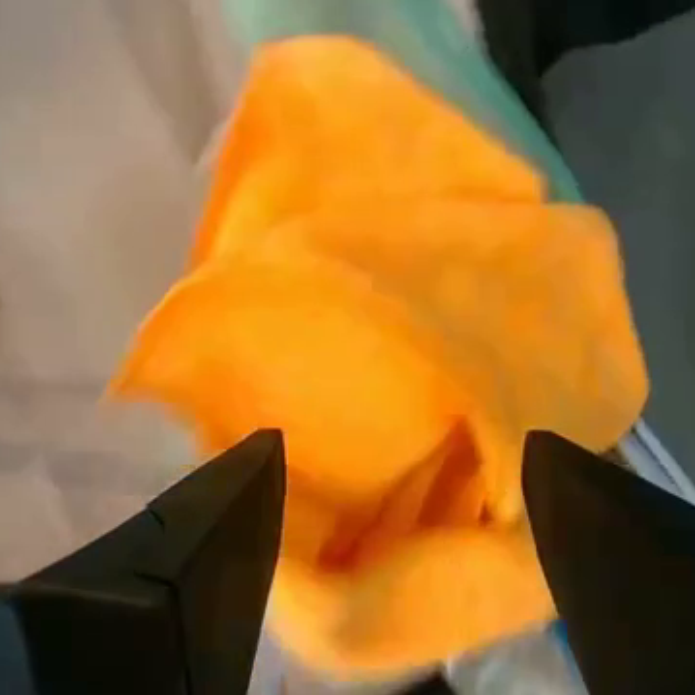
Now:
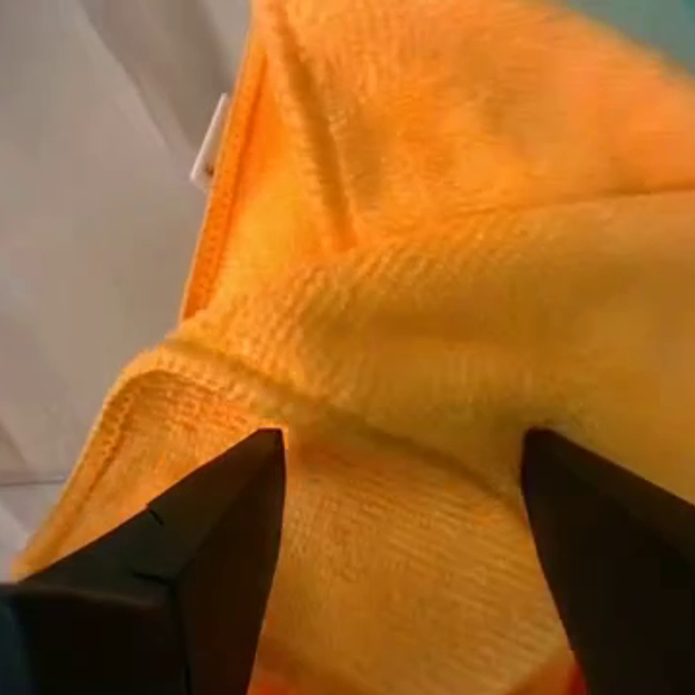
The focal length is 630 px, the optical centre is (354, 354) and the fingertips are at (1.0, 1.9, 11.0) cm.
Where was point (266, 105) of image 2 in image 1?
[253, 127]
